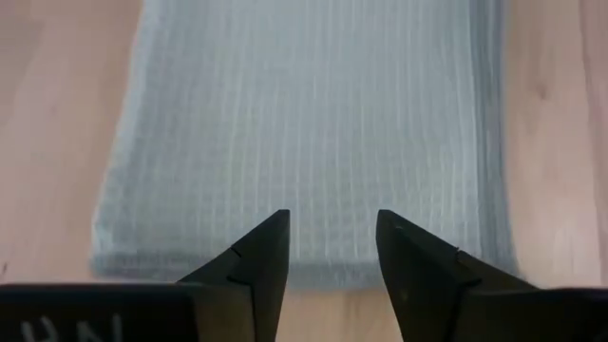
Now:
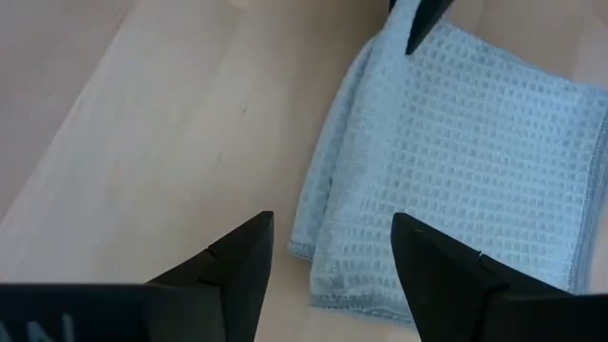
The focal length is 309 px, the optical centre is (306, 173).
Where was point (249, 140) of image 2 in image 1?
[61, 128]
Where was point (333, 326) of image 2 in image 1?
hidden
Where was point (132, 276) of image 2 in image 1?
out of view
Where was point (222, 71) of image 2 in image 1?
[27, 73]
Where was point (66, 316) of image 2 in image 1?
on the gripper
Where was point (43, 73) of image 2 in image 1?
out of view
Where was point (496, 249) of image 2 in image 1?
[363, 174]
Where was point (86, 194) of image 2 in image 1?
out of view
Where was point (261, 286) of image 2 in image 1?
on the gripper
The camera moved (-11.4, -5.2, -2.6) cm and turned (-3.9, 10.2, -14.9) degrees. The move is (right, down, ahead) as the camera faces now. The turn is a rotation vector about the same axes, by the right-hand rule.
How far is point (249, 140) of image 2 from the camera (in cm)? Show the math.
In image 1: (61, 128)
Lens distortion: small
With the camera's turn undone = (61, 128) rotated by (3.9, -10.2, 14.9) degrees = (-22, 14)
Parallax in x = -22 - 249 = -271 px
Pixels from centre = -22 - 306 = -328 px
Depth = (focal length * move right - pixels from centre * move ahead) / parallax = (309 * (-11.4) - (-328) * (-2.6)) / (-271) = (-3522.6 - 852.8) / (-271) = -4375.4 / (-271) = 16.1 cm
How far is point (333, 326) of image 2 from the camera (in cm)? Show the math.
In image 1: hidden, so can't triangulate
Depth by eye: about 16.0 cm
